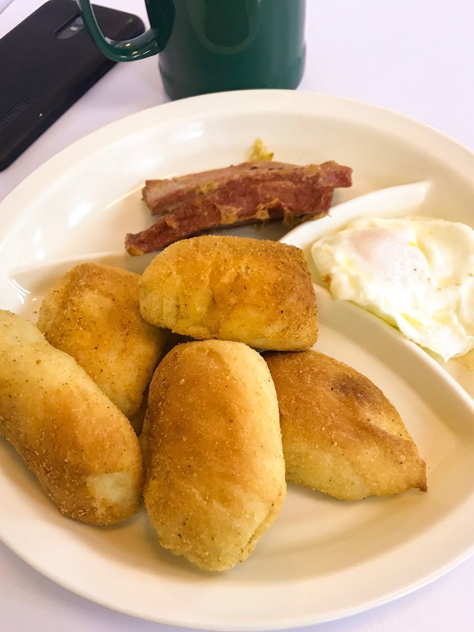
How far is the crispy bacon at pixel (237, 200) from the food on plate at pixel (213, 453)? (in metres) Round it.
about 0.15 meters

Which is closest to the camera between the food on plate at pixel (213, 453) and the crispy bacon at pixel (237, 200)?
the food on plate

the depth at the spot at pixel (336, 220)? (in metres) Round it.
about 0.37 meters

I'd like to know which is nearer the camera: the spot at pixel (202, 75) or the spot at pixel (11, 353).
the spot at pixel (11, 353)

